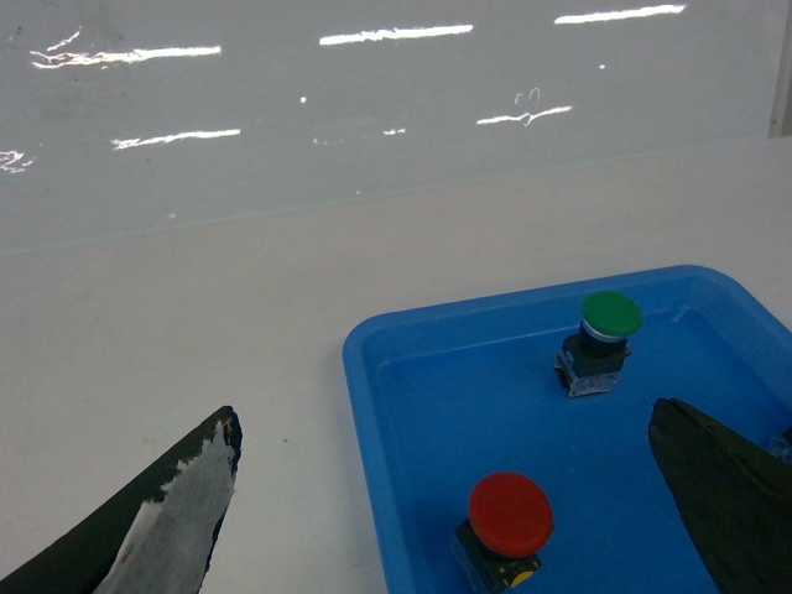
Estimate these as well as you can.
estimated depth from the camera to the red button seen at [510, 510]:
227 millimetres
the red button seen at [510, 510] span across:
37 millimetres
